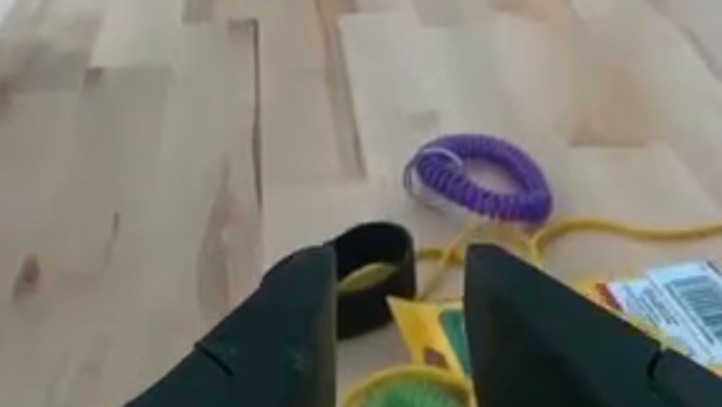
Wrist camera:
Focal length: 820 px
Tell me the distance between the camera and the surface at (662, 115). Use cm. 37.1
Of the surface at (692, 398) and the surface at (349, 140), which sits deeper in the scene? surface at (349, 140)
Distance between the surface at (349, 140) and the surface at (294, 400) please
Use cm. 29.5
